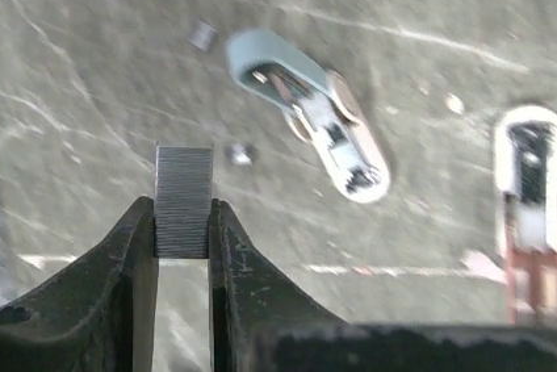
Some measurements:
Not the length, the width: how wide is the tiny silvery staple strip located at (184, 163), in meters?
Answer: 0.012m
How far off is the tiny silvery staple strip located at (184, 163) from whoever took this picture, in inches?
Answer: That's 4.9in.
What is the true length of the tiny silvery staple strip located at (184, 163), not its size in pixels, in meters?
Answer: close to 0.025m
